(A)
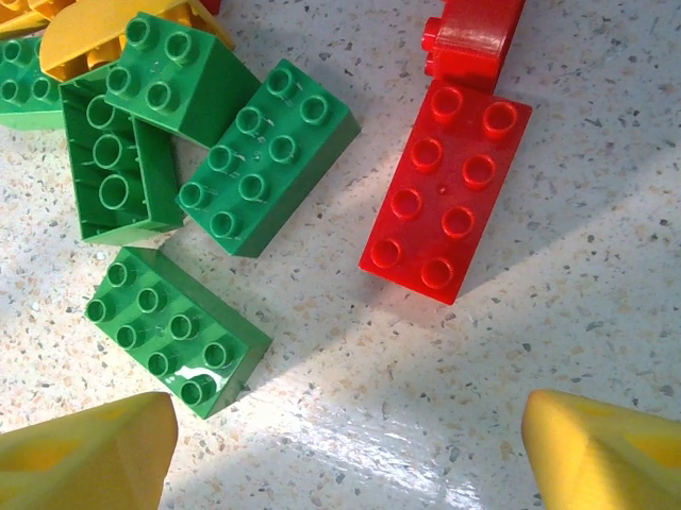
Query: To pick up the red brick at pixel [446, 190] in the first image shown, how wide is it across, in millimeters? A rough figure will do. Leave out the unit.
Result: 31
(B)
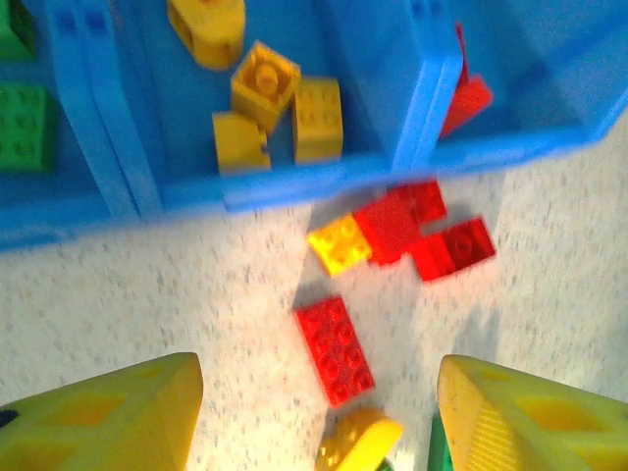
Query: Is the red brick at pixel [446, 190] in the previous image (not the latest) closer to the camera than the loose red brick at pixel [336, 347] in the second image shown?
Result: Yep.
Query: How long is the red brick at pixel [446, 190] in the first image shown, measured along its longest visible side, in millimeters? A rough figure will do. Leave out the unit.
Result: 61
